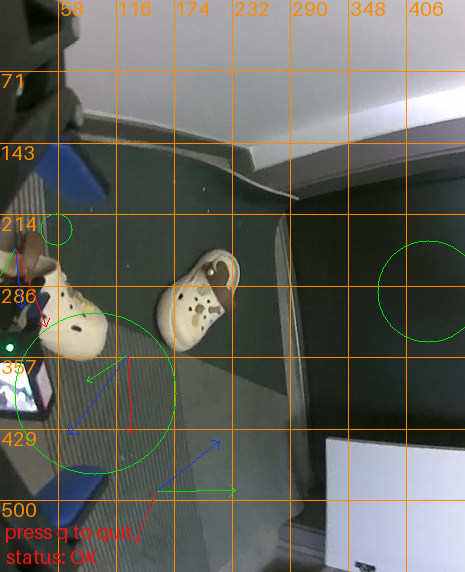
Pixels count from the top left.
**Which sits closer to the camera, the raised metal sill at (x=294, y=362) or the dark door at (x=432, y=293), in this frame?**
The dark door.

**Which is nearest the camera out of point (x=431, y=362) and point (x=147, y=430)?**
Point (x=147, y=430).

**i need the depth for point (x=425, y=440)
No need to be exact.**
~895 millimeters.

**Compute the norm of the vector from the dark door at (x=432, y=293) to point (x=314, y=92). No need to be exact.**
~530 millimeters.

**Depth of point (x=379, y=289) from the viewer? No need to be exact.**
~977 millimeters.

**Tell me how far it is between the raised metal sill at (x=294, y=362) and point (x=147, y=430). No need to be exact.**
~519 millimeters.

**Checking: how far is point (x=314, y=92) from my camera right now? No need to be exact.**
~693 millimeters.

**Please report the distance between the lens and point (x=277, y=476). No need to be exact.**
~1006 millimeters.

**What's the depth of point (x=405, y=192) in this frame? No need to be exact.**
~923 millimeters.

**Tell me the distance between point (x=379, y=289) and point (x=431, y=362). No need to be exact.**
~222 millimeters.

